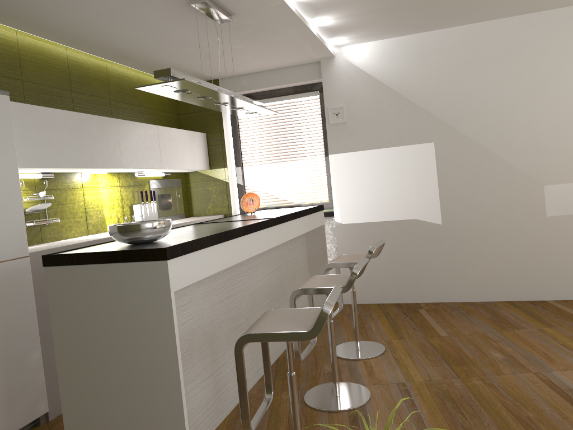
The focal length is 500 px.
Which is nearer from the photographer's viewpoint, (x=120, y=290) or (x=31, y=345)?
(x=120, y=290)

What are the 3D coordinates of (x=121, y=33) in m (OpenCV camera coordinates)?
(-1.30, -1.43, 3.91)

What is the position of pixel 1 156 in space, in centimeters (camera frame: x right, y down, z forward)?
(-170, -35, 296)

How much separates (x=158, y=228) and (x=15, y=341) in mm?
1323

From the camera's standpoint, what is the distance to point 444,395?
9.86 feet

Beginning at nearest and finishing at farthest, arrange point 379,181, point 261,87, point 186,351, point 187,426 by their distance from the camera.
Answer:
1. point 187,426
2. point 186,351
3. point 379,181
4. point 261,87

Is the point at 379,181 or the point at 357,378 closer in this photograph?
the point at 357,378

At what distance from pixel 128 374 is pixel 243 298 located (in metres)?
1.22

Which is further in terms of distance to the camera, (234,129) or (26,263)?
(234,129)

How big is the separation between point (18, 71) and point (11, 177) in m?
1.14

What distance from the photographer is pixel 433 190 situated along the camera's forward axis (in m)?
5.08

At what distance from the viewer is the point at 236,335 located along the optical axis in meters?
3.22

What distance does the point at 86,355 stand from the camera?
7.47ft

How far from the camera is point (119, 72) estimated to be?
4.90 metres

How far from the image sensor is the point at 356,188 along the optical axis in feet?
17.4

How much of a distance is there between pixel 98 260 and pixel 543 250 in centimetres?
423

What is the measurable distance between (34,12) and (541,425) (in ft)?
13.0

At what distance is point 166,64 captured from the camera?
4.93 m

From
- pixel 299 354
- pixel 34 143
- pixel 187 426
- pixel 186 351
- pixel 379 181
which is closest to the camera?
pixel 187 426

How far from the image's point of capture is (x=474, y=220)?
4.98 m

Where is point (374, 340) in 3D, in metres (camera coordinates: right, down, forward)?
(0.73, 1.05, 4.13)

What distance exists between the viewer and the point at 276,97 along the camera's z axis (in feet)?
19.1

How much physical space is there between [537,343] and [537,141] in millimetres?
2033
